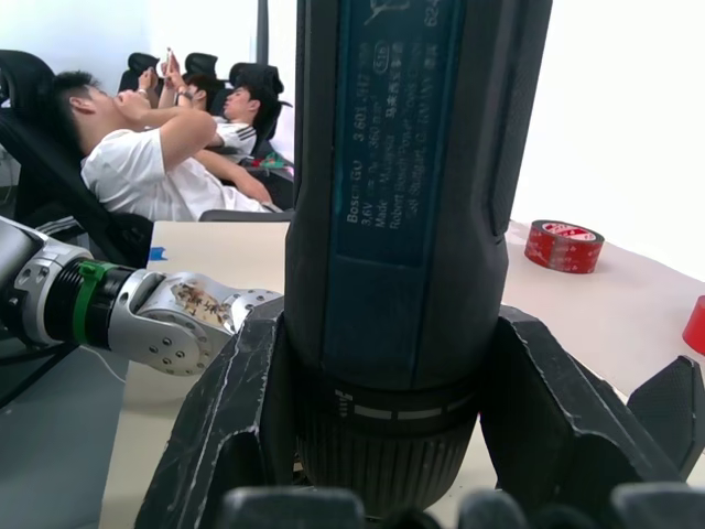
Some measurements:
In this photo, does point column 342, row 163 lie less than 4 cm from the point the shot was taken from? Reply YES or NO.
NO.

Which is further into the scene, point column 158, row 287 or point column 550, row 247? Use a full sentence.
Of point column 158, row 287 and point column 550, row 247, the more remote from the camera is point column 550, row 247.

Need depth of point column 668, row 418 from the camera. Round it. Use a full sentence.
The distance between the lens and point column 668, row 418 is 17 cm.

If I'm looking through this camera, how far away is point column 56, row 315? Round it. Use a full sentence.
The camera is separated from point column 56, row 315 by 27 cm.

